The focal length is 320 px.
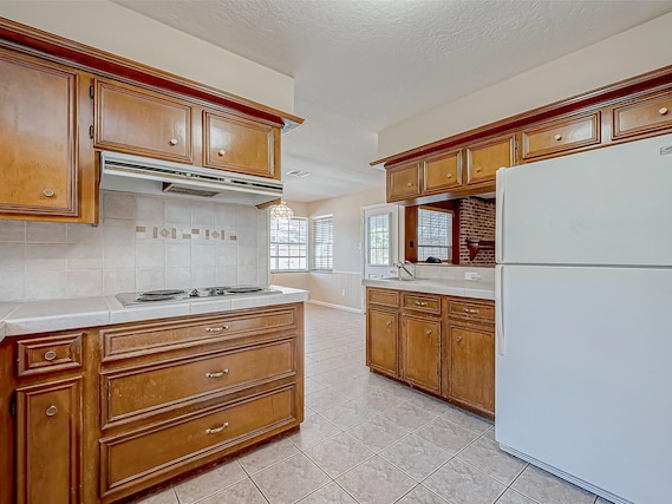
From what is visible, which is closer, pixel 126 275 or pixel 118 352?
pixel 118 352

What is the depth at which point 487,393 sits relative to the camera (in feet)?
7.31

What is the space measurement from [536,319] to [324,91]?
89.9 inches

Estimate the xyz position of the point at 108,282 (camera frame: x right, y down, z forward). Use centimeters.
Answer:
(-140, 19, 202)

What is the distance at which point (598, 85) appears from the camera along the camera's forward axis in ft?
6.34

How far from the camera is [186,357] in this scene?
5.69ft

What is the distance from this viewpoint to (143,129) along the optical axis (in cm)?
185

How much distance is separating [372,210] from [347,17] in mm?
4397

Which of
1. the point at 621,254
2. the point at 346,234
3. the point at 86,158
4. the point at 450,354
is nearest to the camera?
the point at 621,254

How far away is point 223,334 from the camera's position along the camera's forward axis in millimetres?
1843

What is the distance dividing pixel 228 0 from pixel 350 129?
1.84 metres

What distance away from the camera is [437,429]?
2211mm

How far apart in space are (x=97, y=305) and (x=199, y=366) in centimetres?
59

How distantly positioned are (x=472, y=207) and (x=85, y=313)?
10.6ft

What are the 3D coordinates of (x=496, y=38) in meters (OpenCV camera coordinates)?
(1.00, -1.33, 1.92)

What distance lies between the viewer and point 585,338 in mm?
1547

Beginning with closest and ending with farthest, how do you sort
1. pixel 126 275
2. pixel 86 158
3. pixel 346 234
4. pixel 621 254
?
pixel 621 254 → pixel 86 158 → pixel 126 275 → pixel 346 234

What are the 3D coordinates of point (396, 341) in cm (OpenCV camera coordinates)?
(58, 85, 297)

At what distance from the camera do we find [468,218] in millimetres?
3300

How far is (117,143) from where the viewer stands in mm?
1780

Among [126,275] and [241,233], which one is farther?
[241,233]

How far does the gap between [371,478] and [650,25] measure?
3000 millimetres

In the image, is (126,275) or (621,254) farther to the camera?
(126,275)
